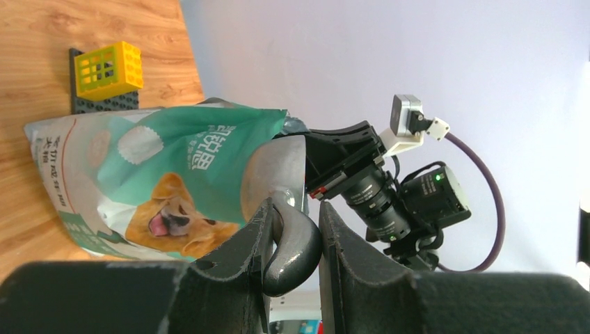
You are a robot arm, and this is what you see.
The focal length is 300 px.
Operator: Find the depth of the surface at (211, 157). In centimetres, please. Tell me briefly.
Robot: 26.9 centimetres, roughly.
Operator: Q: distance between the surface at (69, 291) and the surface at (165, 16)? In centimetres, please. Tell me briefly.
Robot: Close to 83.9 centimetres.
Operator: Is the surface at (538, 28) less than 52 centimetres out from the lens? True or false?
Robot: false
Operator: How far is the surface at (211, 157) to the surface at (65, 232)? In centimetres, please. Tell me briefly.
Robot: approx 32.3 centimetres
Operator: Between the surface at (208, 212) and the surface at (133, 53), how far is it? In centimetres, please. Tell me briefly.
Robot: Approximately 33.3 centimetres.
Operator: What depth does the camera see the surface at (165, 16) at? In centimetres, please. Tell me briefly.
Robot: The surface at (165, 16) sits about 71.7 centimetres away.
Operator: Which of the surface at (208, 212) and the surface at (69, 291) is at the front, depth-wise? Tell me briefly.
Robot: The surface at (69, 291) is the nearer one.
